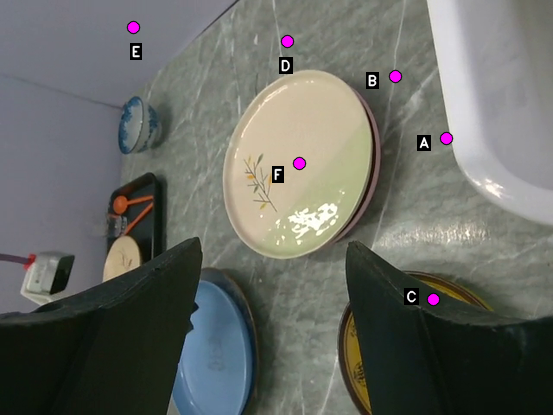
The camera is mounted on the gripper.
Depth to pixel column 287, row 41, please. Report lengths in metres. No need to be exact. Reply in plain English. Somewhere near 0.47 m.
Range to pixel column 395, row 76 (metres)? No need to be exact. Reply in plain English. Approximately 0.35 m.
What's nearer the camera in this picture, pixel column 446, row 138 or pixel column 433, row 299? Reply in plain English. The nearer one is pixel column 433, row 299.
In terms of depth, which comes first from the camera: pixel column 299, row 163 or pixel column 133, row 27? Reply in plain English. Closer: pixel column 299, row 163
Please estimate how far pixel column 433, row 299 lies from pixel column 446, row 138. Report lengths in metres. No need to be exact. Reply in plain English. Somewhere around 0.26 m.
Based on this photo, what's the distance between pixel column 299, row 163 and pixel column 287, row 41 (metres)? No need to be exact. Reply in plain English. I get 0.20 m.
